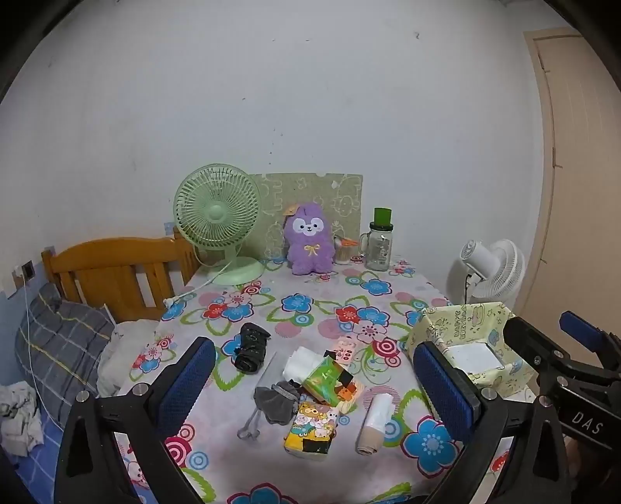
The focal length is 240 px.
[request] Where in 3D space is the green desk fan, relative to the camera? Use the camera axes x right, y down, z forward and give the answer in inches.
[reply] -8.5, -5.6, 19.4
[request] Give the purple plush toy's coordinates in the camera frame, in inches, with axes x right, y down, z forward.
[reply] -0.7, -4.6, 26.8
